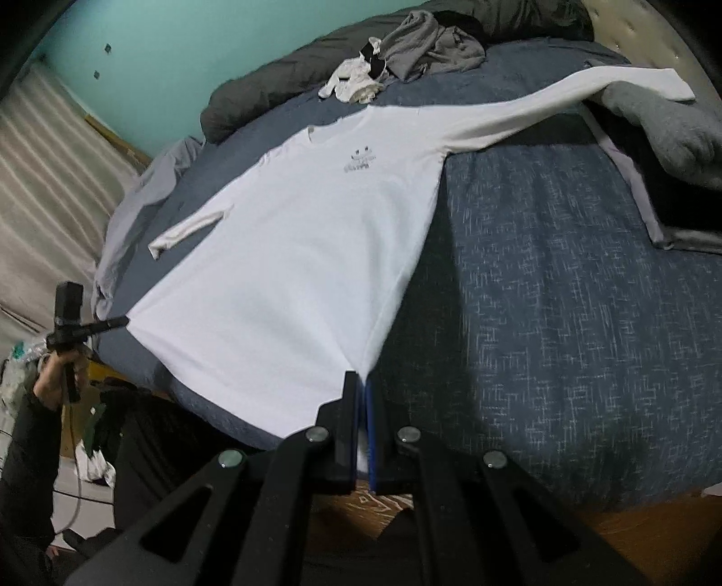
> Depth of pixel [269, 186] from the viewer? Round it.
About 54 cm
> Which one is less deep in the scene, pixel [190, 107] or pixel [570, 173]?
Pixel [570, 173]
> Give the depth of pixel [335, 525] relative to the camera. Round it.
About 56 cm
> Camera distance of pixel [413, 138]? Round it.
About 40 cm
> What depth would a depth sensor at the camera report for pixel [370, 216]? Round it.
About 33 cm
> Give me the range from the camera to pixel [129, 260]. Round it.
About 93 cm
